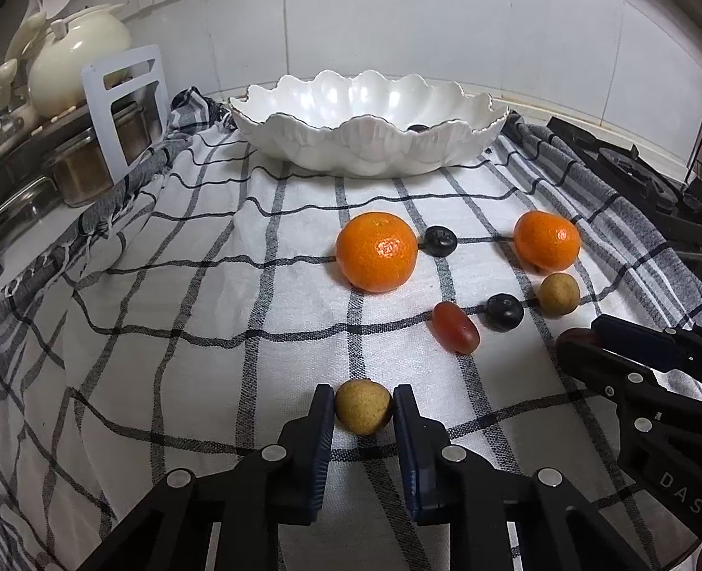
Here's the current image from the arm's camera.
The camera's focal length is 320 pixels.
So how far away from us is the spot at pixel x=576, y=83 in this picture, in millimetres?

387

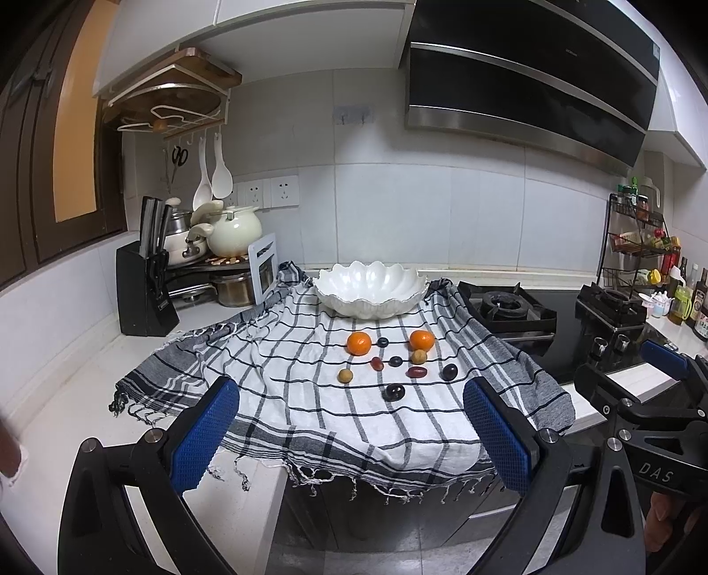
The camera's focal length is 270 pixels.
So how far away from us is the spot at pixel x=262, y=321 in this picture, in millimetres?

611

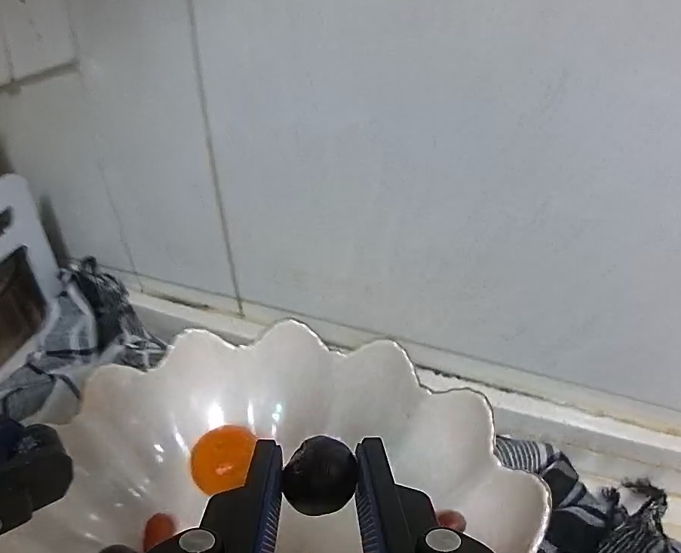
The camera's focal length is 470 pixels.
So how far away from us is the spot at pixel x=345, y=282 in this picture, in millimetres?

282

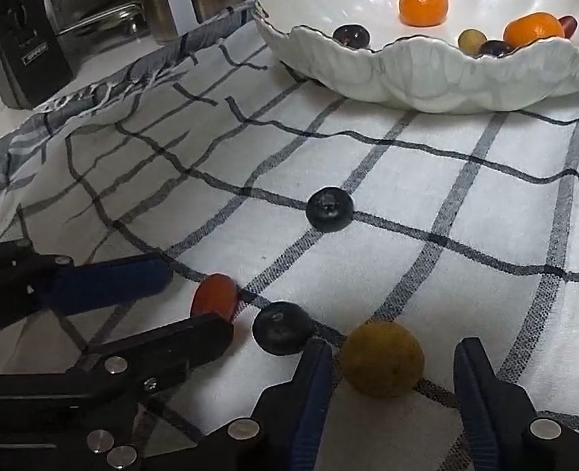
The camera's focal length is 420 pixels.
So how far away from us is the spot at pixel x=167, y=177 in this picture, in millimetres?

263

